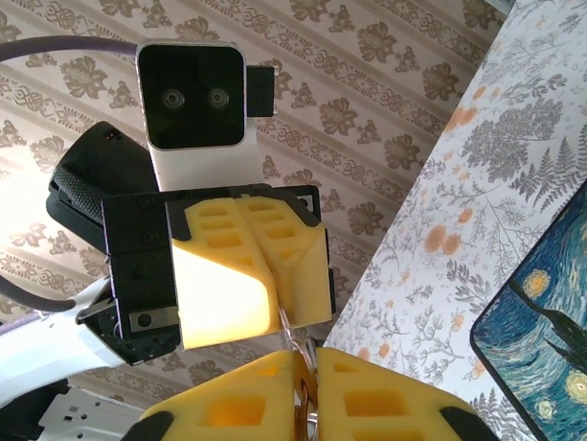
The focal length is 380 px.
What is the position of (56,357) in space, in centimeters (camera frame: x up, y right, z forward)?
(-10.6, -18.5, 29.1)

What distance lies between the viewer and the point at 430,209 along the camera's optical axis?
0.539 meters

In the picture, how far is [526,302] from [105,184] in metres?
0.258

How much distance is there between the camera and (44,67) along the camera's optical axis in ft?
1.977

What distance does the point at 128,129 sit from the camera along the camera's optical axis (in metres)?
0.635

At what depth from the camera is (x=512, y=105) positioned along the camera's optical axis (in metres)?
0.463

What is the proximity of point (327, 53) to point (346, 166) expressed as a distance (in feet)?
0.649

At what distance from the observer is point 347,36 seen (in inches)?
25.23

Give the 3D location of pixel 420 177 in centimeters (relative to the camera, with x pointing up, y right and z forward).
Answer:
(7.0, 21.0, 61.3)

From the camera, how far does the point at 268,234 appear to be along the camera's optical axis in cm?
12.4

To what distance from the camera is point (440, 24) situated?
2.133 ft

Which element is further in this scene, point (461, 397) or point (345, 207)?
point (345, 207)

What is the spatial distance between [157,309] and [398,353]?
367 mm

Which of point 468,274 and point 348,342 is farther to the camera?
point 348,342

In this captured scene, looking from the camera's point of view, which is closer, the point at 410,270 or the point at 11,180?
the point at 410,270

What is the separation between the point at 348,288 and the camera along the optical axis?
741 mm

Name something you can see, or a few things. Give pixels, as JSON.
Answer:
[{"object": "key", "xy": [287, 331]}, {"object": "padlock", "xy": [304, 410]}]

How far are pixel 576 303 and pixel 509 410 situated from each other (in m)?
0.149
